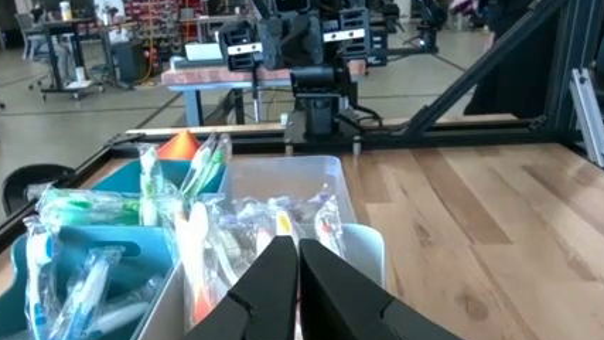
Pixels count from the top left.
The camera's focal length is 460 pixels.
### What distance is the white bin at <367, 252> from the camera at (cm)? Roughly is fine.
Somewhere near 31 centimetres.

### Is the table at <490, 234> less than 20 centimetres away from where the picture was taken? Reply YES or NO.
NO

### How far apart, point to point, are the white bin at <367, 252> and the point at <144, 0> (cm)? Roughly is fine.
Estimated: 413 centimetres.

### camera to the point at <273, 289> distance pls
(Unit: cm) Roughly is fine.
Estimated at 8 centimetres.

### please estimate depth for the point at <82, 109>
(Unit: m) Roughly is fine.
It's about 3.87 metres away.

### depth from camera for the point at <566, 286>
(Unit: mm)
Roughly 355 millimetres from the viewpoint.

